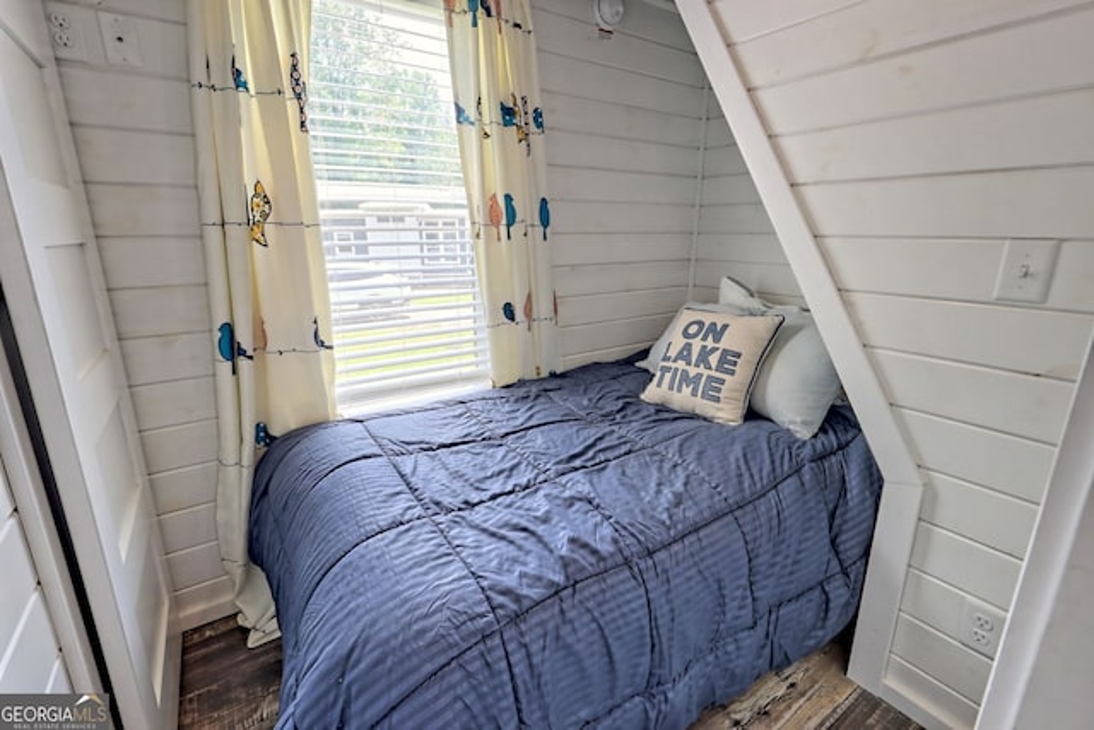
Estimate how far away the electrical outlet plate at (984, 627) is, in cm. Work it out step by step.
Opposite edges: (987, 605), (974, 649)
True span ≈ 11.7 cm
Span in pixels = √((987 − 974)² + (649 − 605)²) = 46 px
Focal length ≈ 510 px
Distance from the camera = focal length × true span / span in pixels = 510 × 11.7 / 46 = 129.7 cm
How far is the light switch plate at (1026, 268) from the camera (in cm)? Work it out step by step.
Opposite edges: (995, 299), (1058, 241)
True span ≈ 17.2 cm
Span in pixels = √((1058 − 995)² + (299 − 241)²) = 86 px
Distance from the camera = focal length × true span / span in pixels = 510 × 17.2 / 86 = 102.0 cm
